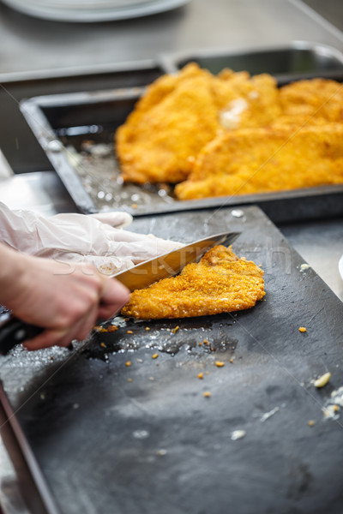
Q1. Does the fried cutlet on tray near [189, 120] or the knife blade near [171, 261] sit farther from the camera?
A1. the fried cutlet on tray

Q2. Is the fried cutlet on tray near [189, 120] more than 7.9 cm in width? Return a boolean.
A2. true

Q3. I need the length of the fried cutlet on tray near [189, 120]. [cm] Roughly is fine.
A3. approx. 26 cm

